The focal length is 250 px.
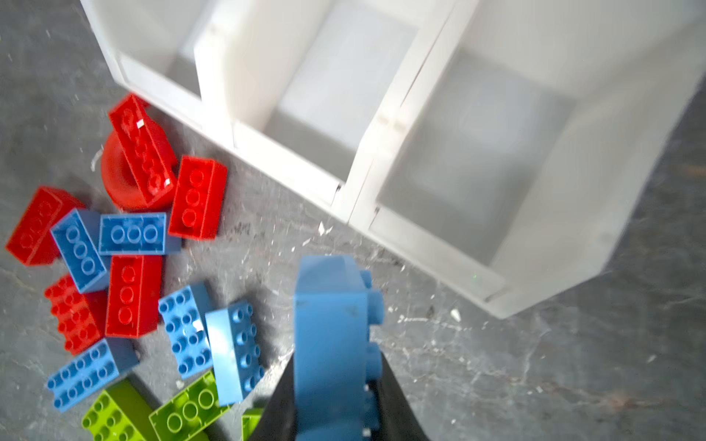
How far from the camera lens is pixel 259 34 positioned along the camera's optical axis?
0.547 feet

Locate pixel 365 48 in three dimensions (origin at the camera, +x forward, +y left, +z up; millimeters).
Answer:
(217, -25, 142)

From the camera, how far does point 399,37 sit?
0.214 metres

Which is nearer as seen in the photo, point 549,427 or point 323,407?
point 323,407

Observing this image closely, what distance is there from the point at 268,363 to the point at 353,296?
0.612ft

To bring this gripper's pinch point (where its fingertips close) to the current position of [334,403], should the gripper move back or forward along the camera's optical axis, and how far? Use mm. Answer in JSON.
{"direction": "back", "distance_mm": 25}

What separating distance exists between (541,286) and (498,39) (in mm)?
167

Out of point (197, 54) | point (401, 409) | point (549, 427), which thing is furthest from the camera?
point (549, 427)

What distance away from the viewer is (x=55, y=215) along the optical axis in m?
0.224

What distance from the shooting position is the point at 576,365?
182 millimetres

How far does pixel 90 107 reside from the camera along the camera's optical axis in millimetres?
258

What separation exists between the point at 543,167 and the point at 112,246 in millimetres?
364

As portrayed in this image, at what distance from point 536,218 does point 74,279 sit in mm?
371

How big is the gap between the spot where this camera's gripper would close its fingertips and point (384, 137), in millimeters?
103

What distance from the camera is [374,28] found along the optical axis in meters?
0.218

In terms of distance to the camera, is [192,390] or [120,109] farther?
[120,109]

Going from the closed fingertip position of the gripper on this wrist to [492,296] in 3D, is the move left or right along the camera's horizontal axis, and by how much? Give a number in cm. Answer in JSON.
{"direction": "right", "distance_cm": 10.0}

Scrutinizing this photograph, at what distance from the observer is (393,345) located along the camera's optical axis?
0.199 m

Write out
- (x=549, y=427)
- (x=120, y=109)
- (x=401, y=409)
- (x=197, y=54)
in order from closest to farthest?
1. (x=401, y=409)
2. (x=197, y=54)
3. (x=549, y=427)
4. (x=120, y=109)

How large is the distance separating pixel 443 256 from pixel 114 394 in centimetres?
28.9

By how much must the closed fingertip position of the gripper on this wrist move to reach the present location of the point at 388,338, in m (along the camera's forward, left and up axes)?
(0.106, -0.042, -0.039)

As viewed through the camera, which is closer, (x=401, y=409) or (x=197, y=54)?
(x=401, y=409)

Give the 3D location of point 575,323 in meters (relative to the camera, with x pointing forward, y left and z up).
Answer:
(0.184, -0.178, -0.072)

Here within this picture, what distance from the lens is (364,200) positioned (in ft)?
0.523

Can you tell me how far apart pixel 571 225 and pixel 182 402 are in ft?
0.974

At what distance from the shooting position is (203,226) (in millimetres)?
205

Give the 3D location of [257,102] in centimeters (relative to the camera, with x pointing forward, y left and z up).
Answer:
(19.8, 6.4, 8.9)
